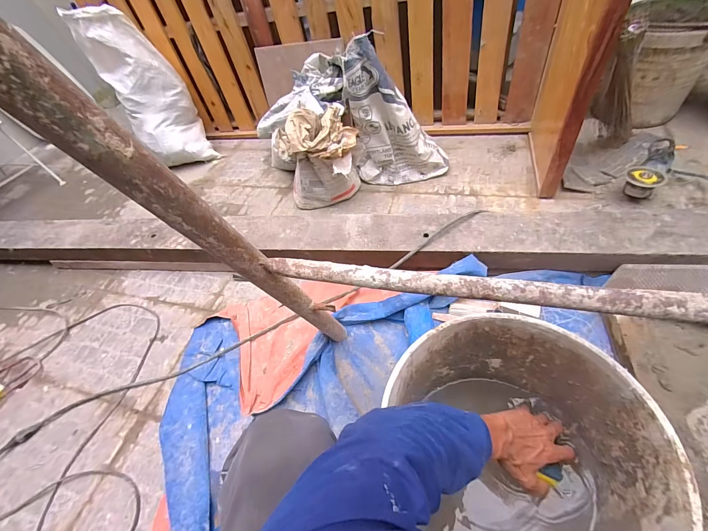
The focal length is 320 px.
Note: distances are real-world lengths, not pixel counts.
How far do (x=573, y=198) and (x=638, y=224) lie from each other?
263 mm

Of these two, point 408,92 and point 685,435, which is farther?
point 408,92

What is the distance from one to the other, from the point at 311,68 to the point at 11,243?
4.203 feet

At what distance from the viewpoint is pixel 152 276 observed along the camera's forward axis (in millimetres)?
1092

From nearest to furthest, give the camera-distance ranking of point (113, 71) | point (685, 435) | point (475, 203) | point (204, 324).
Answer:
point (685, 435)
point (204, 324)
point (475, 203)
point (113, 71)

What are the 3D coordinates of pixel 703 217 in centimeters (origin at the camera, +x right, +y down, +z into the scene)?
(81.1, -11.2, 73.9)

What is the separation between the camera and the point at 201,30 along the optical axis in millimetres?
1299

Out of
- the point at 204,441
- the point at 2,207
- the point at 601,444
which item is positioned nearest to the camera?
the point at 601,444

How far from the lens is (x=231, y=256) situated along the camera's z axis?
0.375m

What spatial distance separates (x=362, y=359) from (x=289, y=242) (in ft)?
1.265

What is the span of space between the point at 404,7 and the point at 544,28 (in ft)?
1.480

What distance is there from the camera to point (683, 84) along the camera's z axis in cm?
101.5

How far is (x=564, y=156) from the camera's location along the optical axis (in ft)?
2.892

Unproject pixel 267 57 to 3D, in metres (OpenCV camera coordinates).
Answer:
(-0.351, -0.849, 1.288)

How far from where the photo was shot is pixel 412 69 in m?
1.208

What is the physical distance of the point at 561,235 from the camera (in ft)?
2.527

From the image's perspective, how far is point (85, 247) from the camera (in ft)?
3.611

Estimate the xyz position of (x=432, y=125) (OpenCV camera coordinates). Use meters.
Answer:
(0.338, -0.600, 1.358)

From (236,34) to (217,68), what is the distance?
205mm

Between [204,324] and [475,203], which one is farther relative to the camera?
[475,203]

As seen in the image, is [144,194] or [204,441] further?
[204,441]

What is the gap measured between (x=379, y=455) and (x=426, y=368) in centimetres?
26.5

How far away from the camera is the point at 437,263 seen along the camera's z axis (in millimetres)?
817
